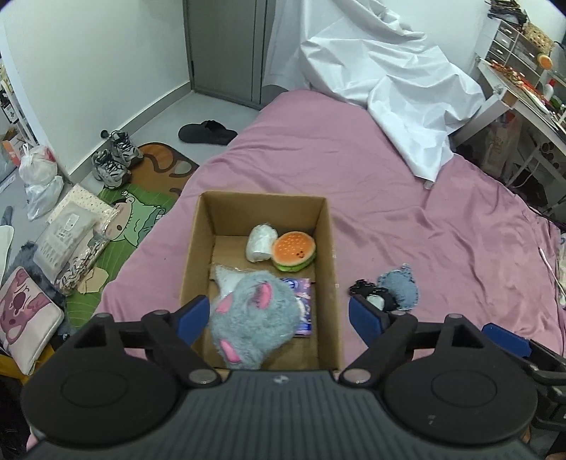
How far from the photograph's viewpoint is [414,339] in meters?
0.084

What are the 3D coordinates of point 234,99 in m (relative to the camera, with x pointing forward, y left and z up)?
(1.290, 0.251, 0.748)

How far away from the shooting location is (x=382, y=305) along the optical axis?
0.304 metres

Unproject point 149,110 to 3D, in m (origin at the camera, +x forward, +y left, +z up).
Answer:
(1.146, 0.688, 0.660)

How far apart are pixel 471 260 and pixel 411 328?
39.3 centimetres

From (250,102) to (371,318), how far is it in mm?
1389

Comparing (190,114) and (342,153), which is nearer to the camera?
(342,153)

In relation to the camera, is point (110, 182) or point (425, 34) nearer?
point (425, 34)

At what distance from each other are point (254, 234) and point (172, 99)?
1337 millimetres

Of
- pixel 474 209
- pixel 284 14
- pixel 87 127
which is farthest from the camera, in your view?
pixel 87 127

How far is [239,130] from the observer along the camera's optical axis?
116.6 cm

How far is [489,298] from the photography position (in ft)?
1.051

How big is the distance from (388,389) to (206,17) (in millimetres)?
1486

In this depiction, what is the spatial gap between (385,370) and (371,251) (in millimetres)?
318

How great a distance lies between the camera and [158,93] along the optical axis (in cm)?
115.5

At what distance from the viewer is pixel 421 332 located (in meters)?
0.084

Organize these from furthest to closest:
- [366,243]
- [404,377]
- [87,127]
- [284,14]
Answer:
[87,127], [284,14], [366,243], [404,377]

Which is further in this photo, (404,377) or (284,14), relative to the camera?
(284,14)

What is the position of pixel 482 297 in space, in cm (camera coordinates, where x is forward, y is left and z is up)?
(32.4, -32.7, -9.8)

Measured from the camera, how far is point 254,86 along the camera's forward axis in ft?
3.843

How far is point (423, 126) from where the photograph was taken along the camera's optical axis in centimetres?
57.1

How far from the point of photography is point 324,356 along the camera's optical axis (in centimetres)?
25.6

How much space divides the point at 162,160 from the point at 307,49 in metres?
0.785
